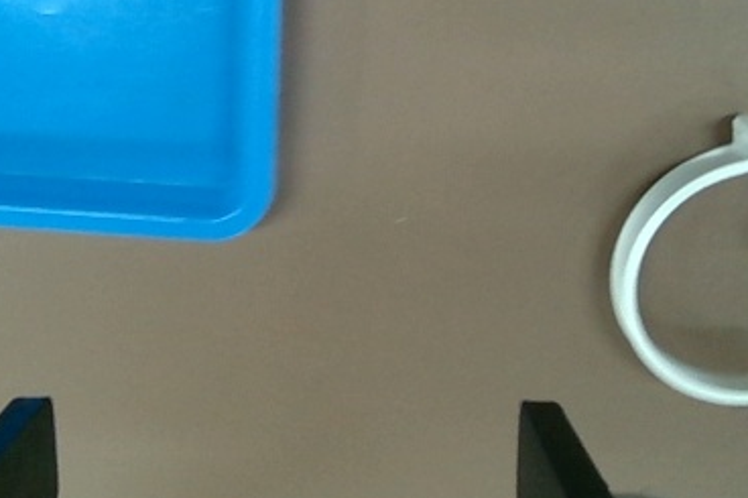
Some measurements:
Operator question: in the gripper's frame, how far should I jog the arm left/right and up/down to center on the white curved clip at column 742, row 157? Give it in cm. The gripper should go 24.4cm to the right and 3.1cm up.
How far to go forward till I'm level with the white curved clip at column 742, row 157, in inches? That'd be 11.4in.
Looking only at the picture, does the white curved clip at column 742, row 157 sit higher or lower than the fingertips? In the picture, the white curved clip at column 742, row 157 appears higher than the fingertips.
